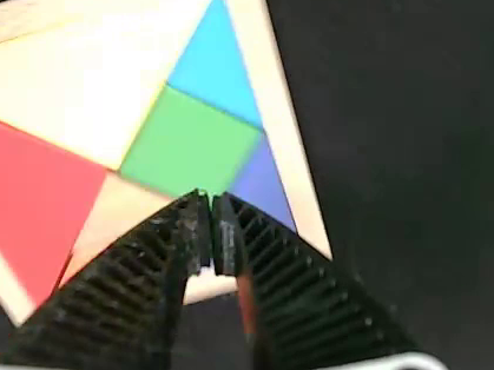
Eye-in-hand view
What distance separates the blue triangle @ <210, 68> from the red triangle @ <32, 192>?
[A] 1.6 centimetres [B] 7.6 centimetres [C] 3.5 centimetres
[B]
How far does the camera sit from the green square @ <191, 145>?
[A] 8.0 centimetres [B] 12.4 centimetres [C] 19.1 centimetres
[C]
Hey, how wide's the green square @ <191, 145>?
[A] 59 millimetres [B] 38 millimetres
[B]
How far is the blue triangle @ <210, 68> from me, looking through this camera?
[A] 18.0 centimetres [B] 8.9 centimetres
[A]
